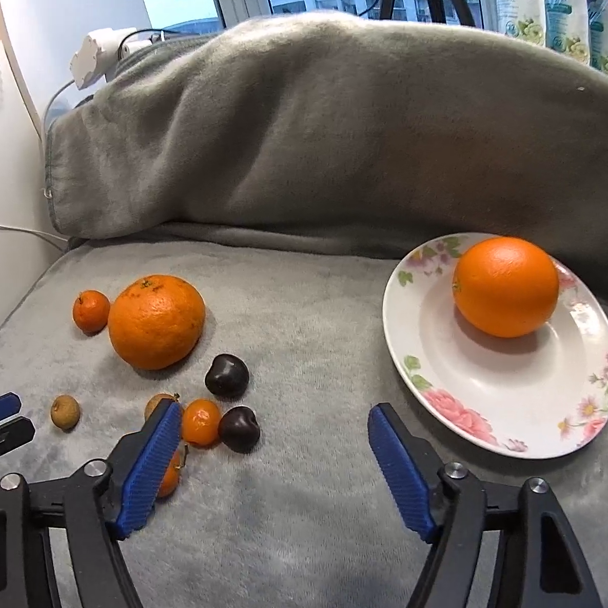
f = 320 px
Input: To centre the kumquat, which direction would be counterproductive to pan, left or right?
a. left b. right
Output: b.
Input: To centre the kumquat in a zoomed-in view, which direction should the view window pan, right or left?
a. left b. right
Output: a.
